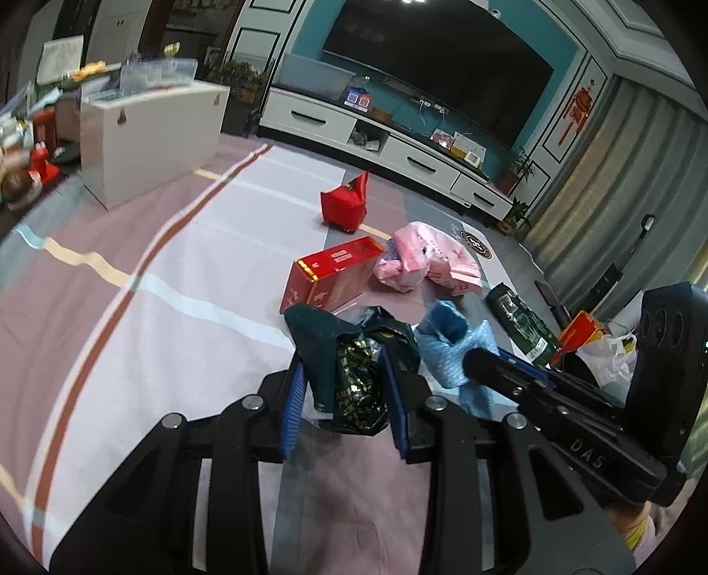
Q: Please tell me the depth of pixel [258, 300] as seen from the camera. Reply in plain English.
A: Estimated at 21.8 cm.
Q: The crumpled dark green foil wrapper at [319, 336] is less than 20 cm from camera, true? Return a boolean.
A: true
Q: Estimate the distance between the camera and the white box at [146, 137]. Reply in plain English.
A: That's 20.0 cm.
